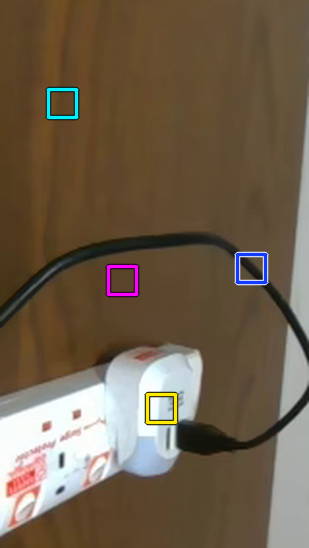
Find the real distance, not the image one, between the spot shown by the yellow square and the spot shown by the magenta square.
3.4in

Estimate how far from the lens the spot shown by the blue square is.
20.7in

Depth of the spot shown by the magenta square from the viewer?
15.2in

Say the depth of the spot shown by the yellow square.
13.3in

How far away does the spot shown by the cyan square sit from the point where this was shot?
12.9in

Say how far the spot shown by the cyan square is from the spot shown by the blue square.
9.9in

